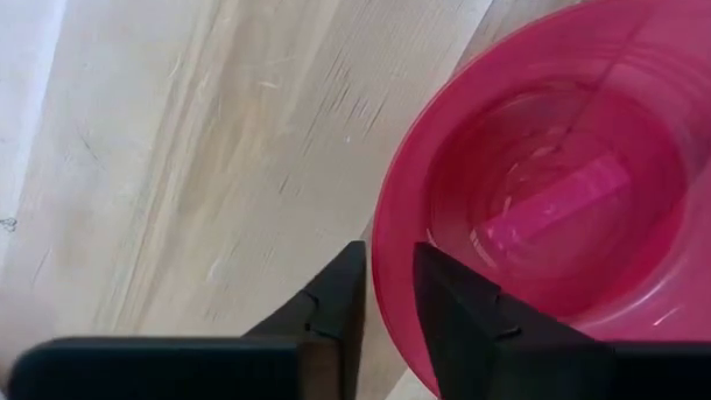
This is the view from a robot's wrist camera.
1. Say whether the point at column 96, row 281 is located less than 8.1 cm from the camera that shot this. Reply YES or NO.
NO
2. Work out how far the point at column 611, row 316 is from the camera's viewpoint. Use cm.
Approximately 13 cm
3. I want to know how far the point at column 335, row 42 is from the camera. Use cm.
Approximately 13 cm
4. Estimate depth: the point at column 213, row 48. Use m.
Approximately 0.13 m
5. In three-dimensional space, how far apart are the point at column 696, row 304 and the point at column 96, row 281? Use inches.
Approximately 9 in
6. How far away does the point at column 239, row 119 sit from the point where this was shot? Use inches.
Approximately 5 in
